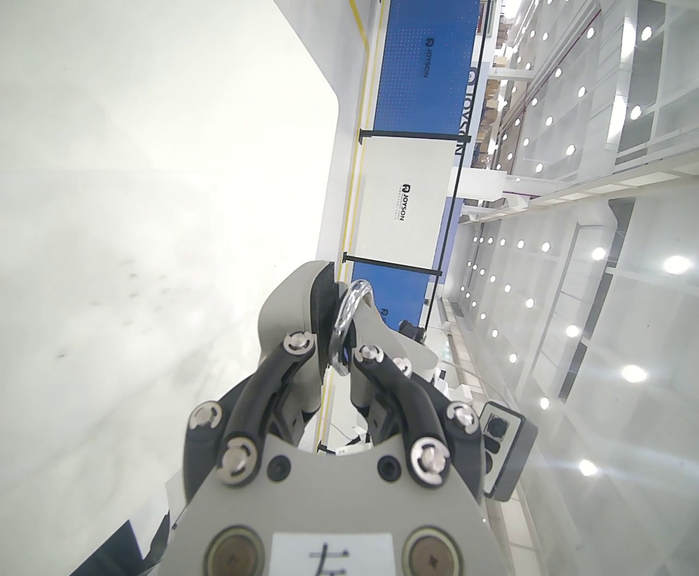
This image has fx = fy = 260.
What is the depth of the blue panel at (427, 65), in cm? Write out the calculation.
Actual span ≈ 87.3 cm
Opposite edges: (382, 59), (468, 71)
Apparent span = √((468 - 382)² + (71 - 59)²) = 87 px
Distance = focal length · actual span / apparent span = 260 · 87.3 / 87 = 260.9 cm
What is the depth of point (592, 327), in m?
7.525
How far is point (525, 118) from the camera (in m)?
8.550
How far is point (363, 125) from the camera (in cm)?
285.2
